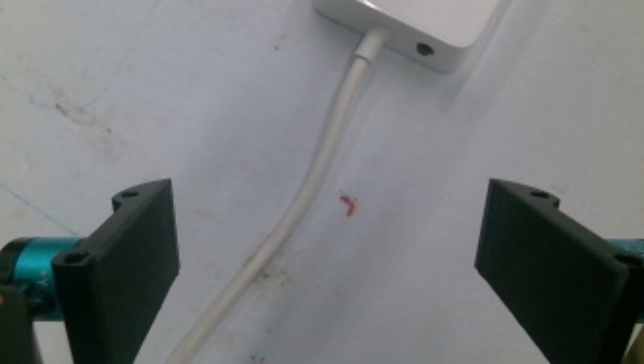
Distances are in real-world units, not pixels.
Going straight from the spot at [211, 110] to the spot at [197, 182] covers 4.0 centimetres.
The range offset of the spot at [511, 332] beyond the spot at [91, 363] is 13.4 centimetres.
Measured in 3D, the distance from the spot at [251, 14] to the spot at [511, 332] is 21.2 centimetres.
Measured point to point, the spot at [35, 135] and the spot at [29, 160] are 1.5 centimetres apart.
